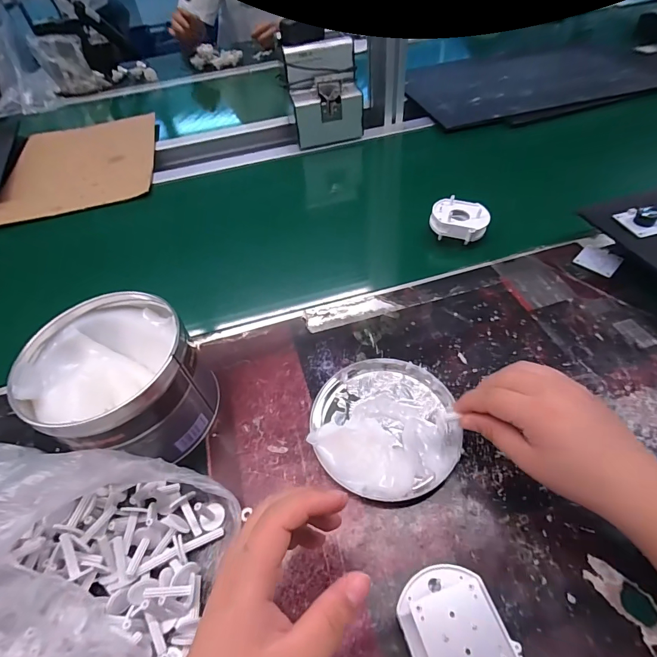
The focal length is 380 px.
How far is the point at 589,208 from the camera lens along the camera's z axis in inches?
17.52

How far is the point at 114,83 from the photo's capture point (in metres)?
1.095

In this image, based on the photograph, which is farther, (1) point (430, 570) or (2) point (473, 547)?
(2) point (473, 547)

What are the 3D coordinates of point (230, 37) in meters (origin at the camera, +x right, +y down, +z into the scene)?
(-0.357, -1.060, 1.371)

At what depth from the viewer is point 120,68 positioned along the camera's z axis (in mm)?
1123

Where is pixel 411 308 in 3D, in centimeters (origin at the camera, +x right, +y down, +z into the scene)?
(9.4, -2.3, 42.6)

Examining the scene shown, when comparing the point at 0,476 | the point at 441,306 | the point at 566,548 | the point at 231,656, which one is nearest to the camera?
the point at 231,656

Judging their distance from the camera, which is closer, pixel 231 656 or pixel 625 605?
pixel 231 656

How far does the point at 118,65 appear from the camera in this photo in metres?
1.124

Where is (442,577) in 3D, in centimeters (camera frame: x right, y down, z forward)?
(7.4, 16.1, 24.4)

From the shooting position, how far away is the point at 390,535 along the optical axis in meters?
0.286

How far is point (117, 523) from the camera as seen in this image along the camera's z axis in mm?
281

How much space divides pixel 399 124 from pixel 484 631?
798 millimetres

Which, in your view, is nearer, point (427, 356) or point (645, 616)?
point (645, 616)

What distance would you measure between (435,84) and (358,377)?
76.8 centimetres

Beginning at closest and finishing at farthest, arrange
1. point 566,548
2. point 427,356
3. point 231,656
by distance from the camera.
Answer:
point 231,656 → point 566,548 → point 427,356

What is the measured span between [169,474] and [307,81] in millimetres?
677

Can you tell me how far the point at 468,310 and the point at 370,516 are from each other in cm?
24.0

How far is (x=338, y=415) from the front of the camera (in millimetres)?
351

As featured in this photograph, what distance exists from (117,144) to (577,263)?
0.862 m

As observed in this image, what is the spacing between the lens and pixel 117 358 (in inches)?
13.44

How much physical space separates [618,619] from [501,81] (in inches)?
37.34

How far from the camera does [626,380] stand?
0.349 metres
